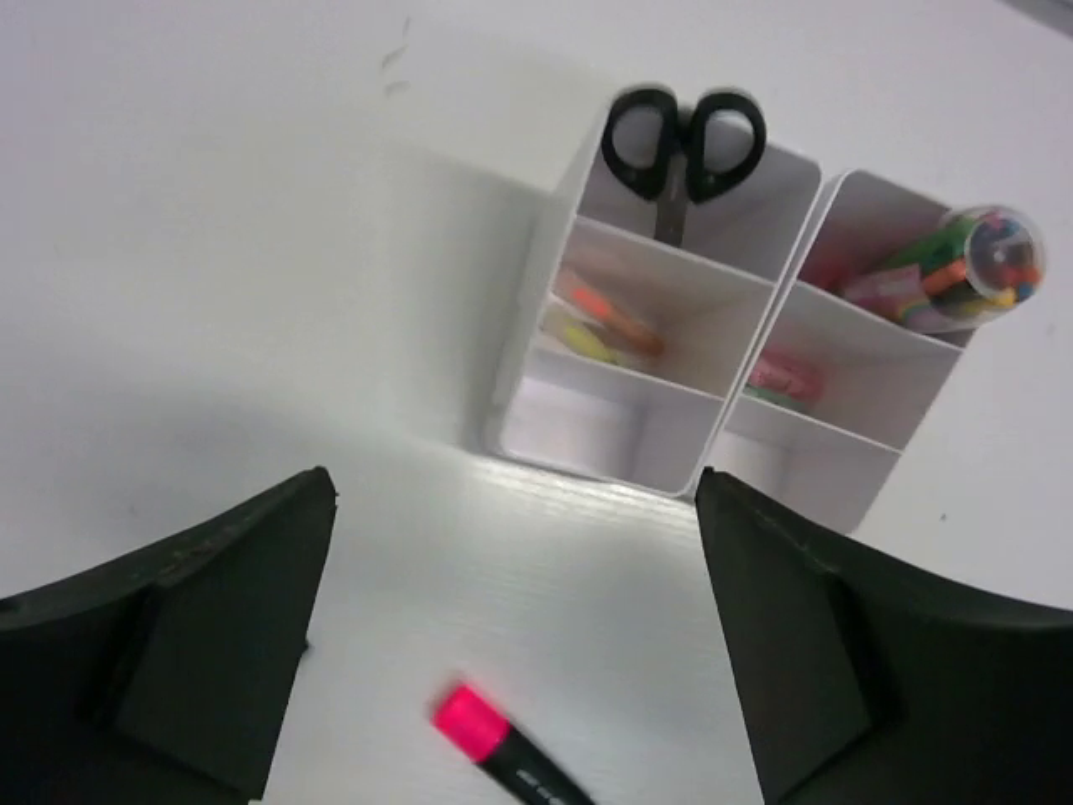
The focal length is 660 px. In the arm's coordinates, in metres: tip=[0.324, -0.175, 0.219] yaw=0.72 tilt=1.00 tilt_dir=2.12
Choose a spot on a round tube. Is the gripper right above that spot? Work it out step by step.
Round tube: pixel (973, 269)
Where the gripper would land: (426, 479)
Gap right in the picture ≈ 0.194 m
Gap up in the picture ≈ 0.080 m
Picture right, in the arm's axes = (cos(yaw), sin(yaw)) = (cos(0.72), sin(0.72)) = (0.752, 0.659)
Picture up, in the arm's axes = (-sin(yaw), cos(yaw)) = (-0.659, 0.752)
Move = gap right · picture right + gap up · picture up = 0.194 · (0.752, 0.659) + 0.080 · (-0.659, 0.752) = (0.093, 0.188) m
Target = tip + move = (0.324, -0.175) + (0.093, 0.188) = (0.417, 0.013) m
Distance to move = √(0.093² + 0.188²) = 0.210 m
Lined up (within 0.02 m)? 0.210 ≥ 0.02, so no
